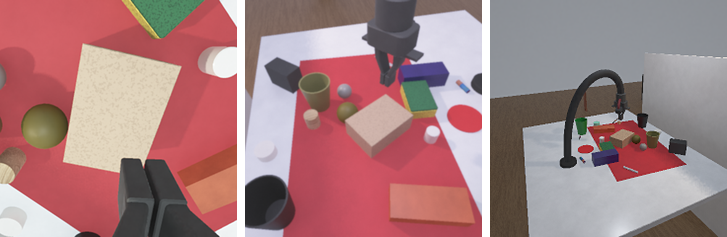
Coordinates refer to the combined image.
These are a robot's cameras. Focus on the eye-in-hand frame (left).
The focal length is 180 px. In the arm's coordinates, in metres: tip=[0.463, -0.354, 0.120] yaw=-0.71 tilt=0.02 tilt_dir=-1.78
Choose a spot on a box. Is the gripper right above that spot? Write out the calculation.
Box: pixel (116, 107)
Going straight down, the gripper lands at: (120, 109)
Offset right in the image ≈ -0.003 m
Offset up in the image ≈ 0.002 m
Image right, in the arm's axes = (cos(yaw), sin(yaw)) = (cos(-0.71), sin(-0.71)) = (0.758, -0.652)
Image up, in the arm's axes = (-sin(yaw), cos(yaw)) = (0.652, 0.758)
Move = offset right × image right + offset up × image up = -0.003 × (0.758, -0.652) + 0.002 × (0.652, 0.758) = (-0.001, 0.003) m
Target = tip + move = (0.463, -0.354) + (-0.001, 0.003) = (0.462, -0.351) m
Distance to move = √((-0.001)² + 0.003²) = 0.003 m
Lined up (within 0.02 m)? 0.003 < 0.02, so yes
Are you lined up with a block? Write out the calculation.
Block: pixel (223, 176)
Going straight down, the gripper lands at: (120, 109)
Offset right in the image ≈ 0.151 m
Offset up in the image ≈ -0.100 m
Image right, in the arm's axes = (cos(yaw), sin(yaw)) = (cos(-0.71), sin(-0.71)) = (0.758, -0.652)
Image up, in the arm's axes = (-sin(yaw), cos(yaw)) = (0.652, 0.758)
Move = offset right × image right + offset up × image up = 0.151 × (0.758, -0.652) + (-0.100) × (0.652, 0.758) = (0.049, -0.174) m
Target = tip + move = (0.463, -0.354) + (0.049, -0.174) = (0.512, -0.528) m
Distance to move = √(0.049² + (-0.174)²) = 0.181 m
Lined up (within 0.02 m)? 0.181 ≥ 0.02, so no
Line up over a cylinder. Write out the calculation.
Cylinder: pixel (221, 61)
Going straight down, the gripper lands at: (120, 109)
Offset right in the image ≈ 0.102 m
Offset up in the image ≈ 0.050 m
Image right, in the arm's axes = (cos(yaw), sin(yaw)) = (cos(-0.71), sin(-0.71)) = (0.758, -0.652)
Image up, in the arm's axes = (-sin(yaw), cos(yaw)) = (0.652, 0.758)
Move = offset right × image right + offset up × image up = 0.102 × (0.758, -0.652) + 0.050 × (0.652, 0.758) = (0.110, -0.029) m
Target = tip + move = (0.463, -0.354) + (0.110, -0.029) = (0.573, -0.383) m
Distance to move = √(0.110² + (-0.029)²) = 0.114 m
Lined up to begin with (within 0.02 m)? 0.114 ≥ 0.02, so no
